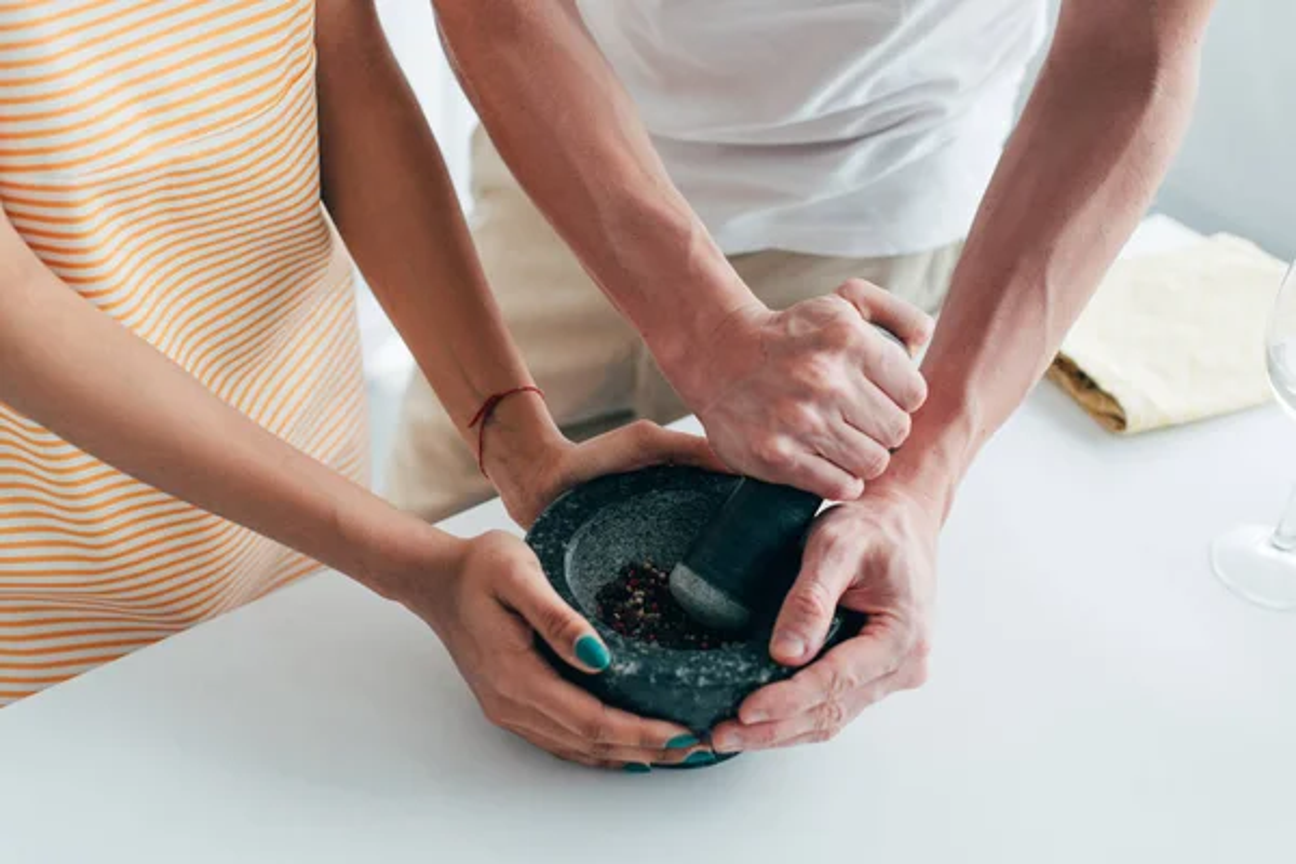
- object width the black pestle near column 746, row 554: 4.8 cm
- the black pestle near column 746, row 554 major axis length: 15.9 cm
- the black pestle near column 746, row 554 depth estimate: 101.0 cm
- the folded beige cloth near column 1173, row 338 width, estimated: 14.2 cm
